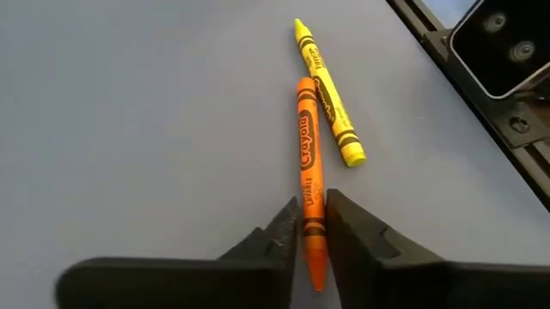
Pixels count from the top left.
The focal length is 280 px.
Input: Find which of the spot at (335, 43) and the orange crayon at (306, 137) lies farther from the camera.
Output: The spot at (335, 43).
Input: Could you estimate how much farther the spot at (529, 108) is from the camera than the spot at (103, 267)? Round it. Spell it out.
Output: Four inches.
Input: Looking at this photo, is the spot at (197, 240) or the spot at (271, 74) farther from where the picture was taken?
Output: The spot at (271, 74).
Input: From the yellow crayon at (330, 103), how far is the spot at (335, 43)? Round it. Spell it out.
Output: Two inches.
Input: Which is more close to camera, the spot at (404, 172) or the spot at (425, 21)?
Output: The spot at (404, 172).
